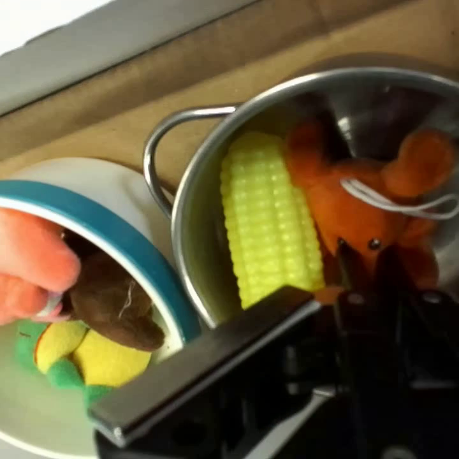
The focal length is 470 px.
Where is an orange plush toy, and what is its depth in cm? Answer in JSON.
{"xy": [362, 192], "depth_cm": 15.3}
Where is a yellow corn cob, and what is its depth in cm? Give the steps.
Position in the image: (268, 220)
Edge pixels: (226, 225), (307, 206)
Size in the image = sqrt((307 - 226)^2 + (225 - 206)^2) = 83 px
Real size: about 2.9 cm
Distance = focal length * real size / size in the image = 470 * 2.9 / 83 = 16.4 cm
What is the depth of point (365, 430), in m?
0.073
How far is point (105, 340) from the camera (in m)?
0.222
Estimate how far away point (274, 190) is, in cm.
15.9
